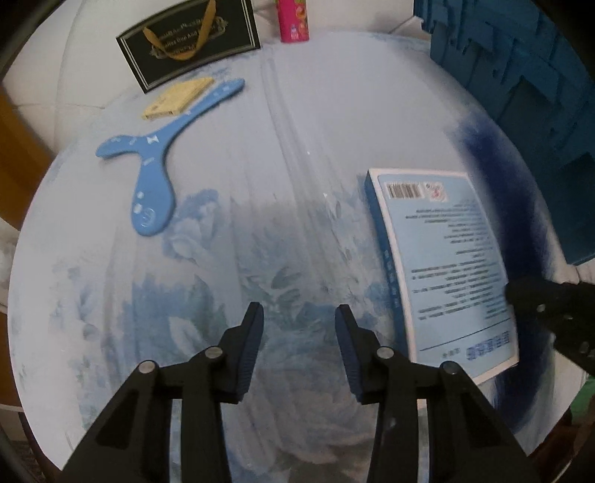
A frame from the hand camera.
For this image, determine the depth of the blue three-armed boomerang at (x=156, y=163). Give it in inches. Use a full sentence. The depth of the blue three-armed boomerang at (x=156, y=163) is 8.3 in.
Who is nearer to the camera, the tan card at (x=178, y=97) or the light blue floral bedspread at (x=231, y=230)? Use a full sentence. In the comparison between the tan card at (x=178, y=97) and the light blue floral bedspread at (x=231, y=230), the closer to the camera is the light blue floral bedspread.
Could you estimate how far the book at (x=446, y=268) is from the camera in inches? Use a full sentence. The book at (x=446, y=268) lies at roughly 5.1 in from the camera.
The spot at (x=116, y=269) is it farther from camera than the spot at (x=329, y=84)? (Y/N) N
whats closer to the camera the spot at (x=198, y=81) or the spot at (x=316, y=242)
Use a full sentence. Comparing the spot at (x=198, y=81) and the spot at (x=316, y=242), the smaller distance from the camera belongs to the spot at (x=316, y=242).
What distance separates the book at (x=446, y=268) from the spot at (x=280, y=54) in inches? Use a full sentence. The 3D distance between the book at (x=446, y=268) and the spot at (x=280, y=54) comes to 18.0 in.
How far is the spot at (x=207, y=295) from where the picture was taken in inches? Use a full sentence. The range from the camera to the spot at (x=207, y=295) is 6.3 in.
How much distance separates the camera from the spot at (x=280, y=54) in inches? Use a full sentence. In this image, the depth of the spot at (x=280, y=54) is roughly 12.8 in.
